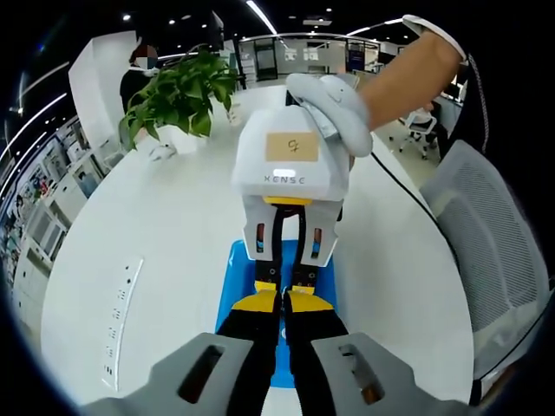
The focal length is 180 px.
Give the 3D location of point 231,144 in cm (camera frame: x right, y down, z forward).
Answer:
(-15.5, -20.4, 53.9)

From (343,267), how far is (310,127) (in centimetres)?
21.2

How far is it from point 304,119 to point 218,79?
47.3 cm

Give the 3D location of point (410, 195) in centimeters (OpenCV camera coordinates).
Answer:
(27.8, -2.9, 32.2)

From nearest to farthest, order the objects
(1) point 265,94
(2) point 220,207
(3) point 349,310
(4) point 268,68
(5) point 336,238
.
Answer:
(5) point 336,238, (3) point 349,310, (2) point 220,207, (1) point 265,94, (4) point 268,68

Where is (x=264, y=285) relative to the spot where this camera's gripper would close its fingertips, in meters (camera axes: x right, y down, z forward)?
(-0.020, 0.015, 0.048)

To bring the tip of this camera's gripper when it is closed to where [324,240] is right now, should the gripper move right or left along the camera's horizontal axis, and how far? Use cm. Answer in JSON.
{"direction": "right", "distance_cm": 3.4}

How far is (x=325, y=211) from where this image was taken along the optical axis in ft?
0.487

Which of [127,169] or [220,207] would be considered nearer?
[220,207]

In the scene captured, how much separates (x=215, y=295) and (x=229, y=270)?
0.201 feet

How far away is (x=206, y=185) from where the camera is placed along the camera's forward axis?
0.400 meters

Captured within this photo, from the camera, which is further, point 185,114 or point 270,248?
point 185,114

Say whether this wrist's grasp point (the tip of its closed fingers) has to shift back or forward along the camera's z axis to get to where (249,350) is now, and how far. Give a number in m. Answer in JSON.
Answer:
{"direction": "back", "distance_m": 0.067}

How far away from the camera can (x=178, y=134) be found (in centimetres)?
48.3

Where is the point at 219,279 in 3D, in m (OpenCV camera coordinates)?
(-0.089, 0.102, 0.242)

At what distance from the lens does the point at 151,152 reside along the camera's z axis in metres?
0.539

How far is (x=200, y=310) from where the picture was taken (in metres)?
0.207

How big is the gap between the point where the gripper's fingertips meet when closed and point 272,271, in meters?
0.049

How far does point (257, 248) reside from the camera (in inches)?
6.48

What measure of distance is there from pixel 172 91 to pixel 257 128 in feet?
1.475

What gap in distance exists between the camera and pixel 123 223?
338 millimetres

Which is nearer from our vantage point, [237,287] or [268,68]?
[237,287]

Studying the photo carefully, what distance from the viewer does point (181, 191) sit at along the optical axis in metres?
0.396

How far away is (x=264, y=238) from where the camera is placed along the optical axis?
161mm

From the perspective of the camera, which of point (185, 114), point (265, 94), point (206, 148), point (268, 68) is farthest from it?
point (268, 68)

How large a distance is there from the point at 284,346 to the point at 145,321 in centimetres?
21.7

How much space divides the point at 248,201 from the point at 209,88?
0.454 m
